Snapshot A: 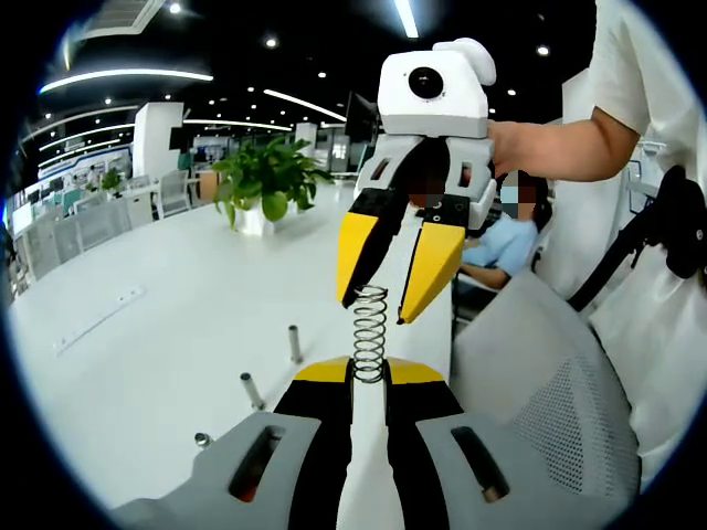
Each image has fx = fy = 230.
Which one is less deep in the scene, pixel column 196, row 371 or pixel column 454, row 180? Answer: pixel column 454, row 180
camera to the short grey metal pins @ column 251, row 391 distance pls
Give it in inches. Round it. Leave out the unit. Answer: 7
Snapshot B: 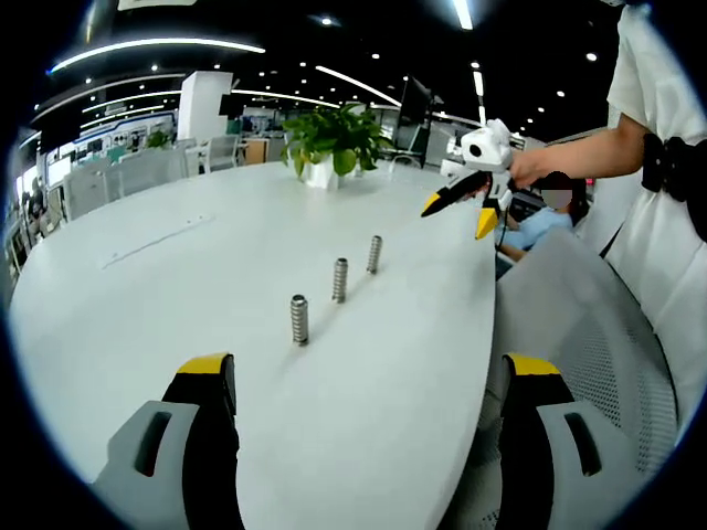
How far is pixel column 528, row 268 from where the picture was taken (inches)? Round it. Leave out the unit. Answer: 13
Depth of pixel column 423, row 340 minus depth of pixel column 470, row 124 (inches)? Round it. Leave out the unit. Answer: -182
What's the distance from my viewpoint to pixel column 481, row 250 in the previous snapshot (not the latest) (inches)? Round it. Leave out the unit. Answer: 40
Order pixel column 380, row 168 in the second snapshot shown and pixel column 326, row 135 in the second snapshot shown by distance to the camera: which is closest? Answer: pixel column 326, row 135 in the second snapshot shown
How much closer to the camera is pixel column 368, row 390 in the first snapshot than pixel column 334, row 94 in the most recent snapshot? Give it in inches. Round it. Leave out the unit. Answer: 196
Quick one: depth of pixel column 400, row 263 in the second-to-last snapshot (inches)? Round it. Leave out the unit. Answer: 23
